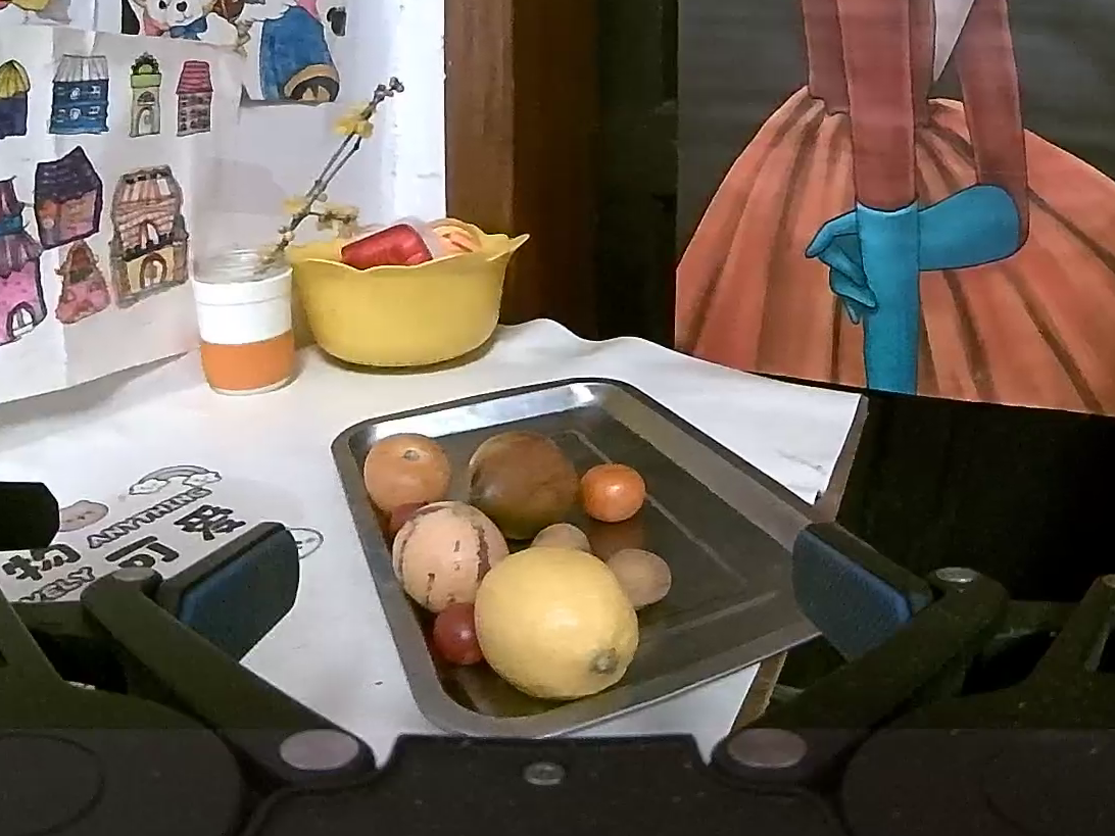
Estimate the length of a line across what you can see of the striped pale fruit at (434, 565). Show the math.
Actual span ≈ 4.7 cm
Edges: (410, 599), (477, 509)
Span in the image = √((477 - 410)² + (599 - 509)²) = 112 px
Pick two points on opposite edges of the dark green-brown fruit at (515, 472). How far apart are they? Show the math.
Actual span ≈ 4.9 cm
Edges: (495, 435), (545, 527)
Span in the image = √((545 - 495)² + (527 - 435)²) = 105 px
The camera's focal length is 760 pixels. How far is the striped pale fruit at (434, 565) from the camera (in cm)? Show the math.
Depth = focal length × actual span / span in the image = 760 × 4.7 / 112 = 31.9 cm
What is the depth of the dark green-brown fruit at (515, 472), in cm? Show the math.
Depth = focal length × actual span / span in the image = 760 × 4.9 / 105 = 35.5 cm
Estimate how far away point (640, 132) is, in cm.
89.4
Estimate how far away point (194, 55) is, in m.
0.55
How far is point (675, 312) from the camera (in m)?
0.94
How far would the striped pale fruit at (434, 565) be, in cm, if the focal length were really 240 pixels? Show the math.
Depth = focal length × actual span / span in the image = 240 × 4.7 / 112 = 10.1 cm
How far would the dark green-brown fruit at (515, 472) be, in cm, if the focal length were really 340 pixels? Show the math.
Depth = focal length × actual span / span in the image = 340 × 4.9 / 105 = 15.9 cm
